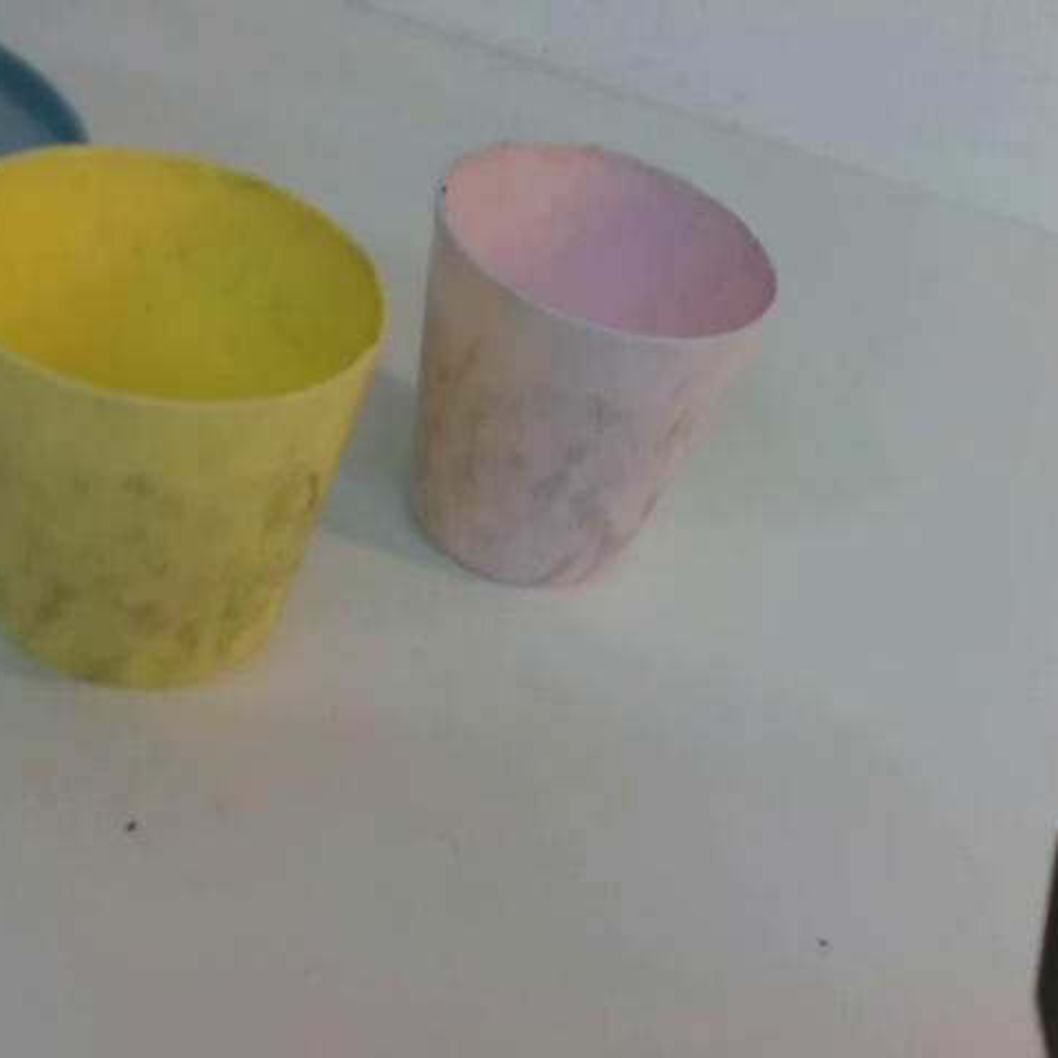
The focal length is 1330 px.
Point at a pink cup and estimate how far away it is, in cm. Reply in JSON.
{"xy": [567, 364], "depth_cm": 31.2}
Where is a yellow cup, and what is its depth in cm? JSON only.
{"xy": [139, 422], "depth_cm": 24.4}
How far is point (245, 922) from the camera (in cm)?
28.8
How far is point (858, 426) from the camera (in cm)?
50.6
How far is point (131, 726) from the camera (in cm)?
31.5
